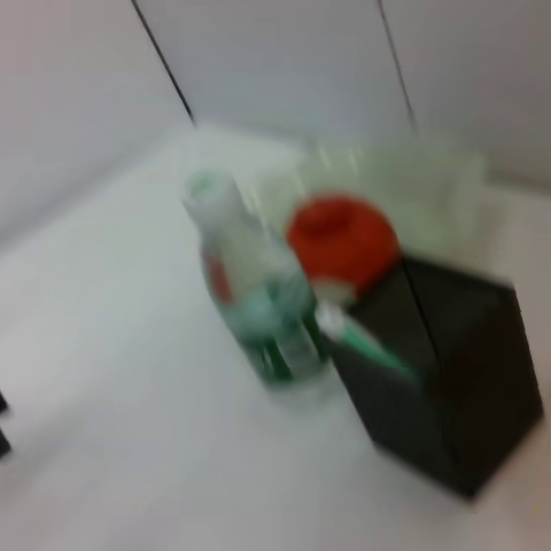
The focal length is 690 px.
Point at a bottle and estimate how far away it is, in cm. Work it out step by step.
Location: (260, 292)
Endpoints: (212, 295), (294, 254)
Size in pixels = √((294 - 212)² + (295 - 254)²) = 92 px
True size ≈ 5.6 cm
Distance from the camera = focal length × true size / size in pixels = 690 × 5.6 / 92 = 42.0 cm
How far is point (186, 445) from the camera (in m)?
0.494
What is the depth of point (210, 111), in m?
0.902
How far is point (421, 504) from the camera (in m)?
0.390
